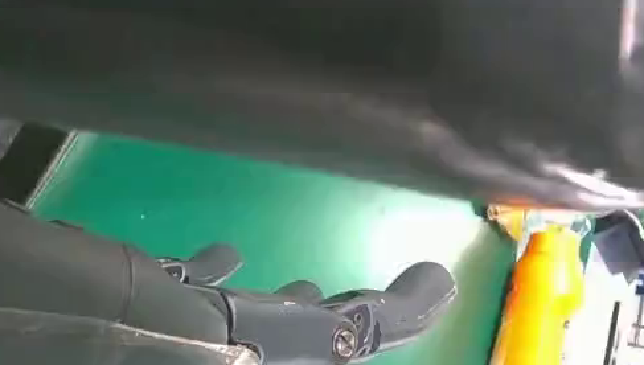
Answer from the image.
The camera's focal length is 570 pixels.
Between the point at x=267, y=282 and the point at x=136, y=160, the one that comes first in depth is the point at x=136, y=160.
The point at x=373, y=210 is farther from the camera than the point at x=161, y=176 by 14 cm.
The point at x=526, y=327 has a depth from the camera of 53 cm.
